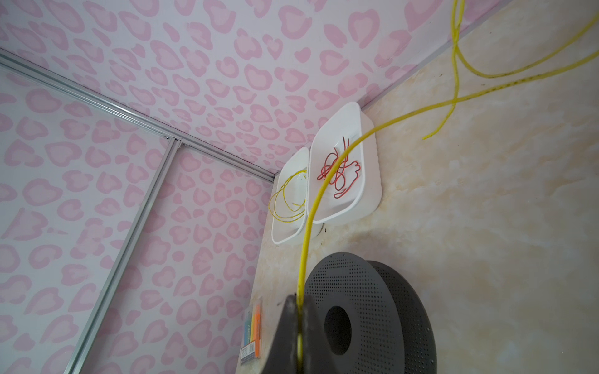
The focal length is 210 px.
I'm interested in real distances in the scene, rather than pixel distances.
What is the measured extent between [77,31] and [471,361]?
935 mm

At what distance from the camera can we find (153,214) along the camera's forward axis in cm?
69.9

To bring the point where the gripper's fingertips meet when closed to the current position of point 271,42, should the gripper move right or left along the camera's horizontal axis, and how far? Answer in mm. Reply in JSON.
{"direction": "left", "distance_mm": 56}

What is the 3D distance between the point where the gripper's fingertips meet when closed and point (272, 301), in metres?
0.553

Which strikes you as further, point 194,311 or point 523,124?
point 194,311

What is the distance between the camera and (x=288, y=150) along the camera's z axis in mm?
780

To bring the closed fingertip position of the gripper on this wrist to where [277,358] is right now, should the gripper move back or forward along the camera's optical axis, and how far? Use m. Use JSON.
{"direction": "back", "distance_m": 0.033}

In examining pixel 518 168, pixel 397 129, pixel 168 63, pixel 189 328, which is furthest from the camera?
pixel 189 328

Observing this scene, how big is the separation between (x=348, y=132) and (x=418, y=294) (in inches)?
13.99

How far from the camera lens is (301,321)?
77 mm

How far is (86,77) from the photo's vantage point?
2.048 feet

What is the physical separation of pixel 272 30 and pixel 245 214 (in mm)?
618

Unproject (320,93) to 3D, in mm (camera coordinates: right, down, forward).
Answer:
(58, -230, 543)

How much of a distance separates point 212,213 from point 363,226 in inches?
23.78

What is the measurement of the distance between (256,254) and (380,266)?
60.7 centimetres

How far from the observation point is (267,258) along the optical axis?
27.29 inches

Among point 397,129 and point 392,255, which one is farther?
point 397,129

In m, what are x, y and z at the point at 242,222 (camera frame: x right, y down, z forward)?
(-0.225, 0.133, 0.853)

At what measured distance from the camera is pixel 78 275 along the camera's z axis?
0.571 metres

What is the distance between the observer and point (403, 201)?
1.134 ft

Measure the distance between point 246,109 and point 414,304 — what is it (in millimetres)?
600

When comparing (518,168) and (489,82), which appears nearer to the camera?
(518,168)

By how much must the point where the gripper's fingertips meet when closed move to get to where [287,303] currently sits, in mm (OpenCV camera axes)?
(-3, -6, -9)

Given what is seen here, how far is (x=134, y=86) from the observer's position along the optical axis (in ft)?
2.063

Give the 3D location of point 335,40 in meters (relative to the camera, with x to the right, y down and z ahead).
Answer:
(0.078, -0.284, 0.427)

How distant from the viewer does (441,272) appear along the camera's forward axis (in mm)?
269

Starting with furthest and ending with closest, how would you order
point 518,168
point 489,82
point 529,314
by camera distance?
point 489,82 → point 518,168 → point 529,314
